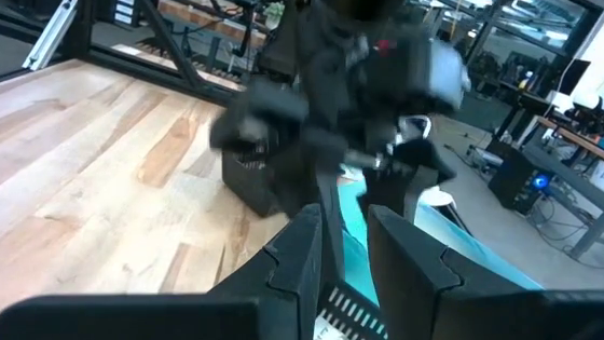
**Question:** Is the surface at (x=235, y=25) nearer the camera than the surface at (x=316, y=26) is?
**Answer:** nope

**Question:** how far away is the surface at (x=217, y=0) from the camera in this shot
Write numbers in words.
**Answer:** one hundred ninety-eight centimetres

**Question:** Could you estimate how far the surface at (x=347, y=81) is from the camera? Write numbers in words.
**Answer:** twenty-one centimetres

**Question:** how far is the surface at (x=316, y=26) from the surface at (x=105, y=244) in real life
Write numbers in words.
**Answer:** twenty-eight centimetres

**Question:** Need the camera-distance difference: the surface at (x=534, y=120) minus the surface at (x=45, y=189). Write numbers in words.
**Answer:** three hundred fifteen centimetres

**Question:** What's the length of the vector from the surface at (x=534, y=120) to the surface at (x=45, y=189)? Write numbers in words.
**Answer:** four hundred seventeen centimetres

